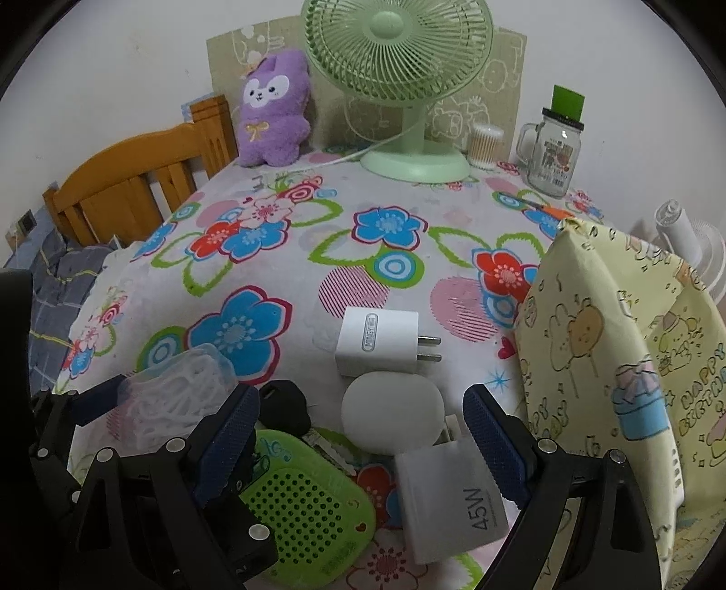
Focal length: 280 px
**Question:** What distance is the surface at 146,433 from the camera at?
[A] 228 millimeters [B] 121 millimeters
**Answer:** B

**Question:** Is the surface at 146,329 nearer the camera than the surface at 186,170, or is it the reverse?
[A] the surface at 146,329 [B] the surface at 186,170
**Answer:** A

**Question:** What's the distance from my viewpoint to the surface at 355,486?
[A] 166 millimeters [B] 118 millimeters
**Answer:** B

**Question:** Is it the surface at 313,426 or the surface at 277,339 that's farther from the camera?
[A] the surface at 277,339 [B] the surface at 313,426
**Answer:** A

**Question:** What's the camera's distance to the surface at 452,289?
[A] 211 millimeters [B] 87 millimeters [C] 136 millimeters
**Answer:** A

